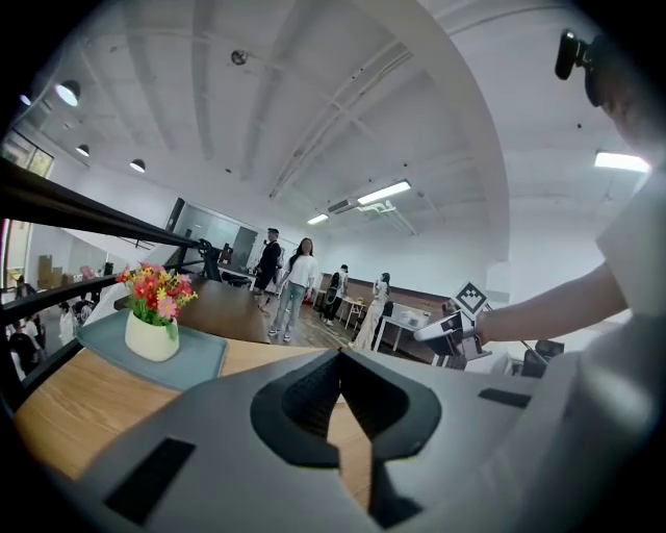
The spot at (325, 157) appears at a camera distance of 9.4 feet.
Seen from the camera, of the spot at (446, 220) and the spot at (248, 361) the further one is the spot at (446, 220).
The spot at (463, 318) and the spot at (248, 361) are 1.7 feet apart.
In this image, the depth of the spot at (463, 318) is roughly 0.8 feet.
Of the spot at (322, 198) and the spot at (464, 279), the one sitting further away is the spot at (322, 198).
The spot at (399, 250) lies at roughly 12.3 feet from the camera.
